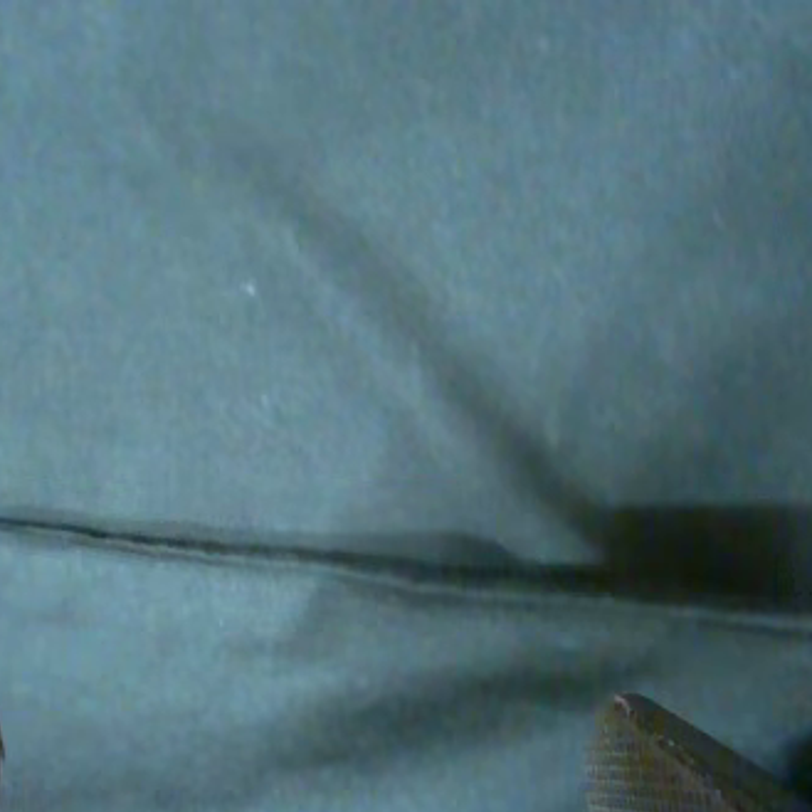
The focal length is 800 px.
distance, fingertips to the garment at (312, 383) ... 4.6 in
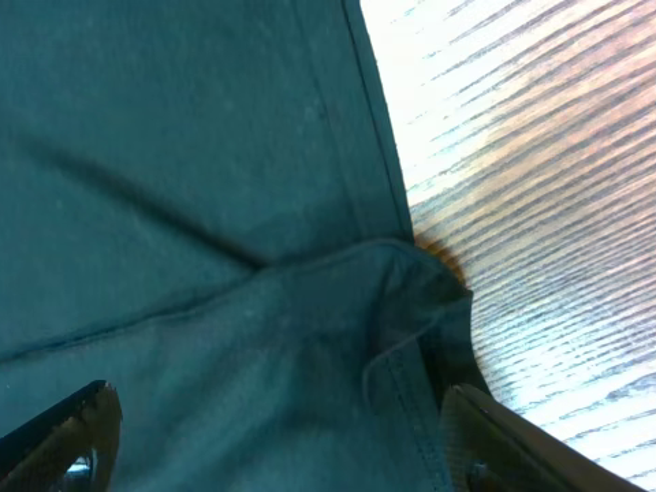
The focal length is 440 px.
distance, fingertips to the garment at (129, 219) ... 5.9 in
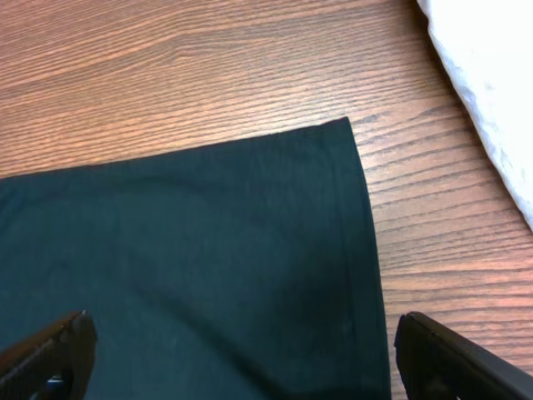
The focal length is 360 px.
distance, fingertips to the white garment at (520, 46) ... 8.6 in
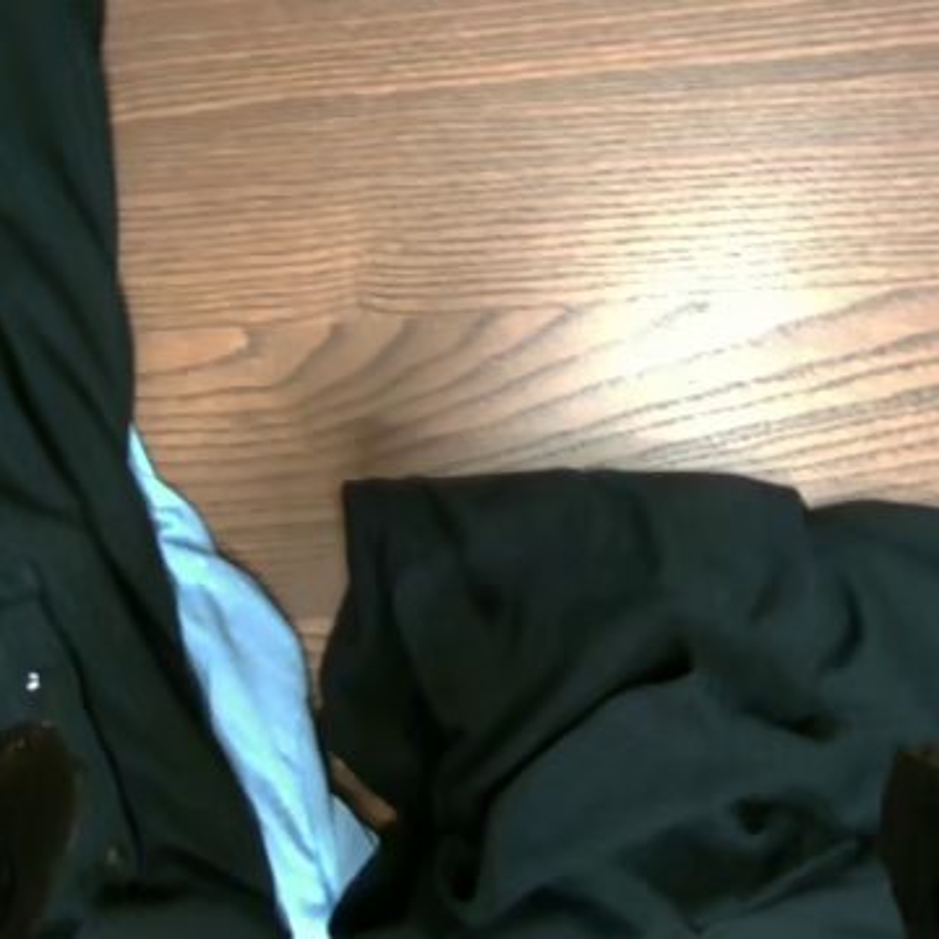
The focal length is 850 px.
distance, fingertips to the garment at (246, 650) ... 10.9 in
